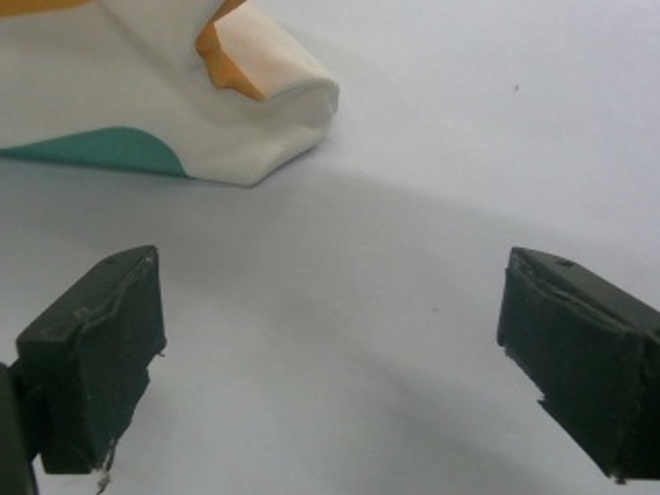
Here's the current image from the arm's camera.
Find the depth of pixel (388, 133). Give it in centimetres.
19.4 centimeters.

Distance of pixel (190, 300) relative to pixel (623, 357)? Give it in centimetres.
11.4 centimeters.

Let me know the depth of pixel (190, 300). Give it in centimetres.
14.1 centimeters.

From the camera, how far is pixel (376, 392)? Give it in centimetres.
13.0 centimeters.

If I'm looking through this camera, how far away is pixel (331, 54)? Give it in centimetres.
22.5 centimeters.

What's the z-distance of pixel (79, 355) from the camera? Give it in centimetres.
6.1 centimeters.

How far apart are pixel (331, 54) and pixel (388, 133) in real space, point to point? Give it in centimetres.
6.2 centimeters.

